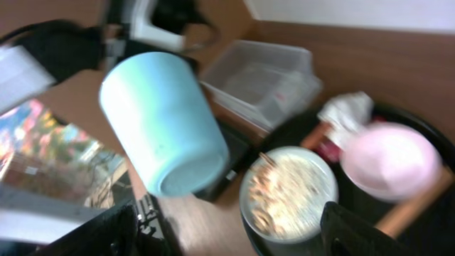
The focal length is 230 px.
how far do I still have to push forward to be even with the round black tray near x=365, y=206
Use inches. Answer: 8.4 in.
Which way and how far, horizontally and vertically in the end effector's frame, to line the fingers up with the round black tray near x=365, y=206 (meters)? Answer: To line the gripper up with the round black tray near x=365, y=206 in its own frame, it should move 0.225 m to the right and 0.199 m down.
